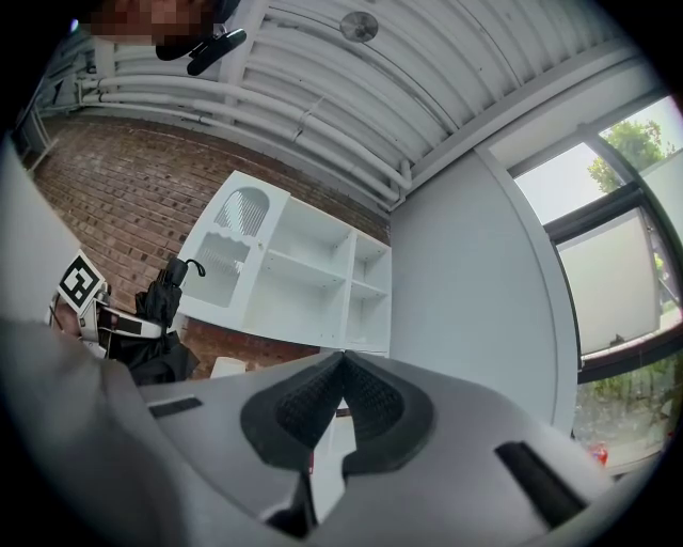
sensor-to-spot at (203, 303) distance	42.7 centimeters
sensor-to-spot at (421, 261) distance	117.2 centimeters
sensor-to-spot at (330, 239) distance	102.7 centimeters
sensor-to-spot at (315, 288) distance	93.7 centimeters
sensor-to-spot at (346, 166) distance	114.7 centimeters
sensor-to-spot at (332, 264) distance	99.8 centimeters
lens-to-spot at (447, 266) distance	96.5 centimeters
